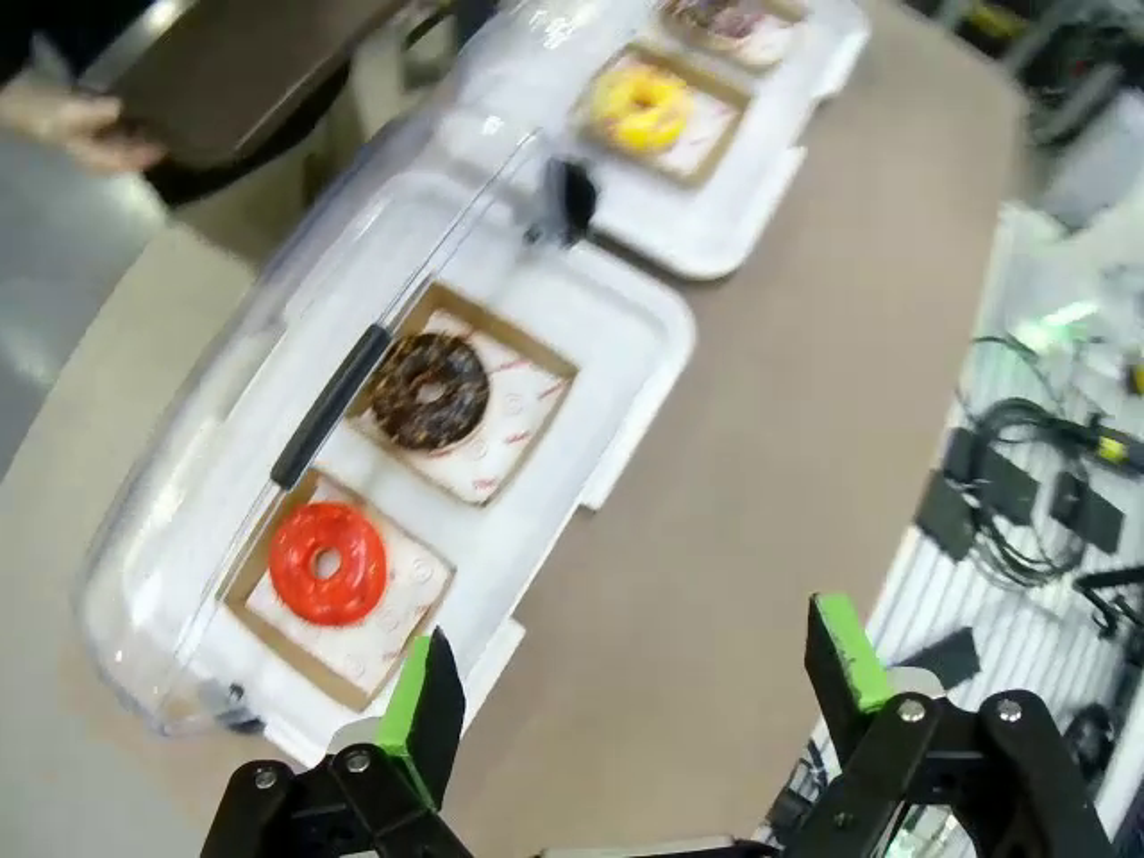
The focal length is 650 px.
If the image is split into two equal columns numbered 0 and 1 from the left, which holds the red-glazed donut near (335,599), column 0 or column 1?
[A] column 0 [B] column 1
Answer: [A] column 0
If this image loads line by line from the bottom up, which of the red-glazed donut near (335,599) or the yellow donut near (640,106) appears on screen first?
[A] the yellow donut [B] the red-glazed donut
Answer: [B] the red-glazed donut
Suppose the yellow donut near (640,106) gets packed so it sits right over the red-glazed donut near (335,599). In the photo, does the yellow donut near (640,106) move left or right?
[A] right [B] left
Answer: [B] left
